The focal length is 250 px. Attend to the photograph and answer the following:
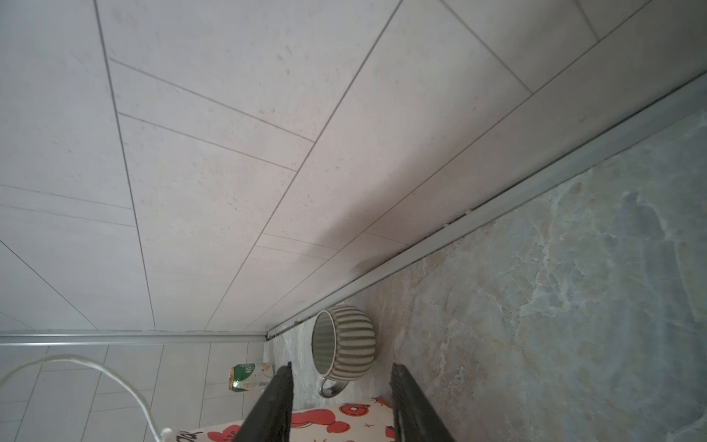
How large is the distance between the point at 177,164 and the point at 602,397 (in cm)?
36.5

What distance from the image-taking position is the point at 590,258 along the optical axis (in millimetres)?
192

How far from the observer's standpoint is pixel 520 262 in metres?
0.232

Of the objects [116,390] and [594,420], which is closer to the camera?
[594,420]

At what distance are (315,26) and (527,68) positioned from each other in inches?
5.51

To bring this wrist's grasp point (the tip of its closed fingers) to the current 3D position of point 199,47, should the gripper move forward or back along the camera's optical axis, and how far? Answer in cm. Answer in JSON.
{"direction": "forward", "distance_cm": 4.4}

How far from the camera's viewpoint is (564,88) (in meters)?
0.177

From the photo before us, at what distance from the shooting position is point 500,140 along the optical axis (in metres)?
0.215

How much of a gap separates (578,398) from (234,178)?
0.326 metres

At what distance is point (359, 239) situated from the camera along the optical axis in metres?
0.360

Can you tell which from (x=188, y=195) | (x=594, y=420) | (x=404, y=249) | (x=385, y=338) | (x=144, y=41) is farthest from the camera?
(x=404, y=249)

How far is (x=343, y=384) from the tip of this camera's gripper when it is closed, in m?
0.343

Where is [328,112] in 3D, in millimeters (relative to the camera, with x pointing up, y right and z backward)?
(85, -9, -180)

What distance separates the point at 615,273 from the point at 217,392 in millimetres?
959

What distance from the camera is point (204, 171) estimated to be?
0.726ft

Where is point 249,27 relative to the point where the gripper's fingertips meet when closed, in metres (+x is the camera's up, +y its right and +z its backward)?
(0.156, -0.048, -0.039)

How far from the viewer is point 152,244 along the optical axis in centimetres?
32.2

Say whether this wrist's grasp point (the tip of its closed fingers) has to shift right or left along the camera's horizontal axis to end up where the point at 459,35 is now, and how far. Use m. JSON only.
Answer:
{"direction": "right", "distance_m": 0.070}

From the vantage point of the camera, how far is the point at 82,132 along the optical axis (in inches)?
6.94

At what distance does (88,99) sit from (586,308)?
1.223ft

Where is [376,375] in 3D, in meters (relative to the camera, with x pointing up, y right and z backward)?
(-0.192, 0.054, -0.370)

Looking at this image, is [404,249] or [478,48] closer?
[478,48]

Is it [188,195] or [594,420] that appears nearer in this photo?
[594,420]

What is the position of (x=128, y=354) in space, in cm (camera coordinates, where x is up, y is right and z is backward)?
(-31.7, -61.9, -72.2)

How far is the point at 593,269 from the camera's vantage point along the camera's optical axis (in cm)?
18.9

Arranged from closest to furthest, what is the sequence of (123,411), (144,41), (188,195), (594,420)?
(144,41) → (594,420) → (188,195) → (123,411)

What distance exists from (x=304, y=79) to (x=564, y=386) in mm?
284
